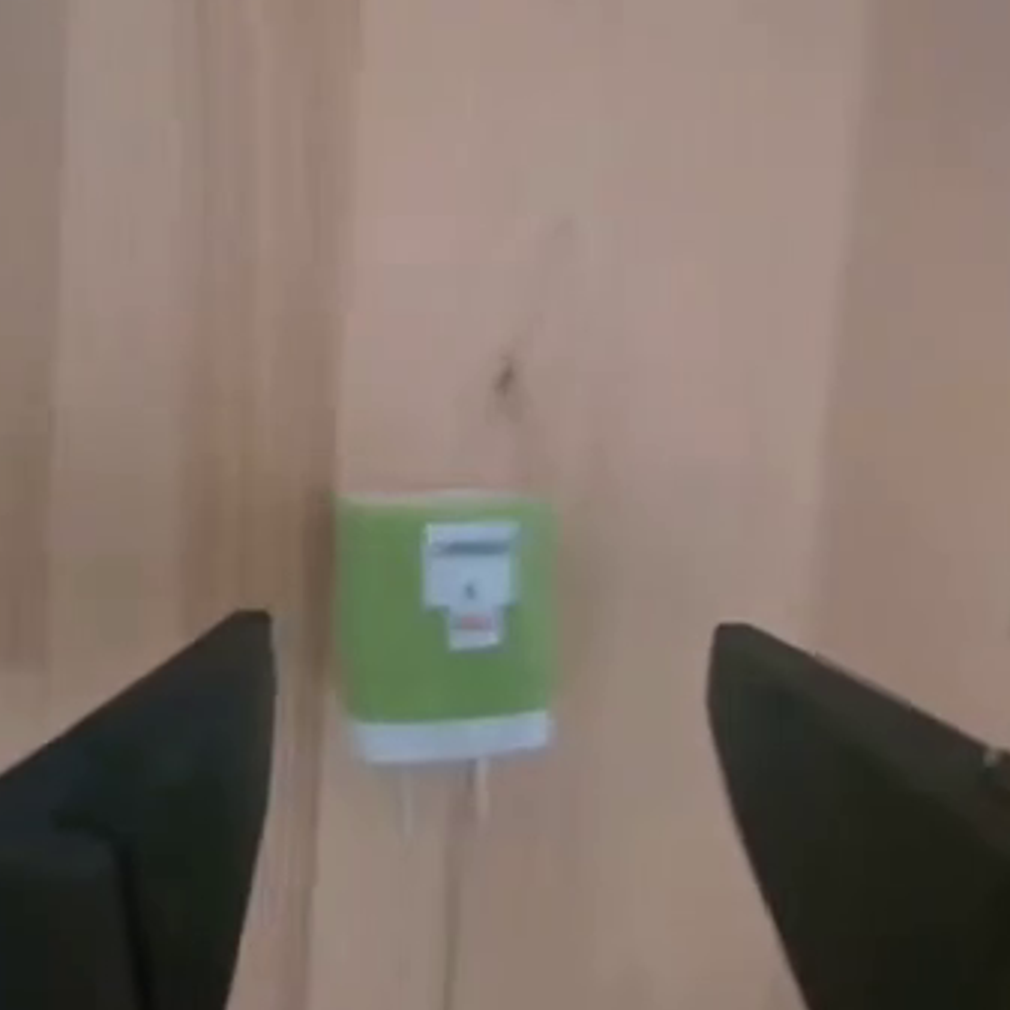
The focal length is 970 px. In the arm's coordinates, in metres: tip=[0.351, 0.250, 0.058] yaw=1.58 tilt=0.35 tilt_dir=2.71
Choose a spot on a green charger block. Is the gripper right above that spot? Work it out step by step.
Green charger block: pixel (448, 555)
Spot straight below the gripper: (471, 625)
Offset right in the image: about -0.004 m
Offset up in the image: about 0.010 m
Image right, in the arm's axes = (cos(yaw), sin(yaw)) = (cos(1.58), sin(1.58)) = (-0.009, 1.000)
Image up, in the arm's axes = (-sin(yaw), cos(yaw)) = (-1.000, -0.009)
Move = offset right * image right + offset up * image up = -0.004 * (-0.009, 1.000) + 0.010 * (-1.000, -0.009) = (-0.010, -0.004) m
New position = tip + move = (0.351, 0.250) + (-0.010, -0.004) = (0.341, 0.246) m
Distance to move = sqrt((-0.010)^2 + (-0.004)^2) = 0.011 m
Lined up (within 0.02 m)? 0.011 < 0.02, so yes
